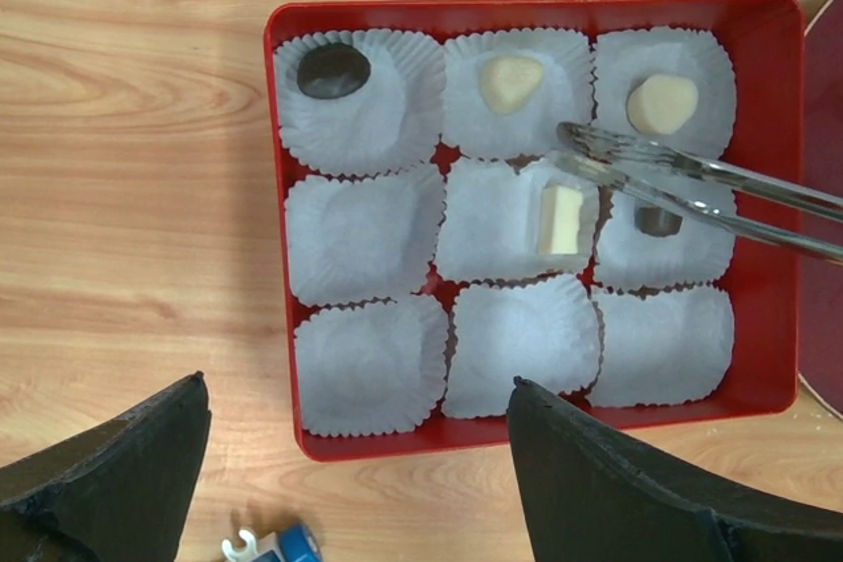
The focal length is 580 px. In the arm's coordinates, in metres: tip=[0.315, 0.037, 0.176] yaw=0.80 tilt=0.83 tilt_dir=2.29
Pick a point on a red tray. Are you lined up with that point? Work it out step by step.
Red tray: at (414, 446)
Where the gripper would land if it went straight down: (332, 338)
Error right in the picture ≈ 0.040 m
Error up in the picture ≈ -0.051 m
Picture right, in the arm's axes = (cos(yaw), sin(yaw)) = (cos(0.80), sin(0.80)) = (0.697, 0.717)
Picture up, in the arm's axes = (-sin(yaw), cos(yaw)) = (-0.717, 0.697)
Move = error right × picture right + error up × picture up = 0.040 × (0.697, 0.717) + (-0.051) × (-0.717, 0.697) = (0.064, -0.007) m
New position = tip + move = (0.315, 0.037) + (0.064, -0.007) = (0.379, 0.030) m
Distance to move = √(0.064² + (-0.007)²) = 0.064 m
Lined up (within 0.02 m)? 0.064 ≥ 0.02, so no
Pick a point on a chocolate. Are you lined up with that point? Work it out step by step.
Chocolate: at (510, 81)
Where the gripper would land if it went straight down: (332, 338)
Error right in the picture ≈ 0.090 m
Error up in the picture ≈ 0.133 m
Picture right, in the arm's axes = (cos(yaw), sin(yaw)) = (cos(0.80), sin(0.80)) = (0.697, 0.717)
Picture up, in the arm's axes = (-sin(yaw), cos(yaw)) = (-0.717, 0.697)
Move = error right × picture right + error up × picture up = 0.090 × (0.697, 0.717) + 0.133 × (-0.717, 0.697) = (-0.033, 0.157) m
New position = tip + move = (0.315, 0.037) + (-0.033, 0.157) = (0.282, 0.194) m
Distance to move = √((-0.033)² + 0.157²) = 0.160 m
Lined up (within 0.02 m)? 0.160 ≥ 0.02, so no
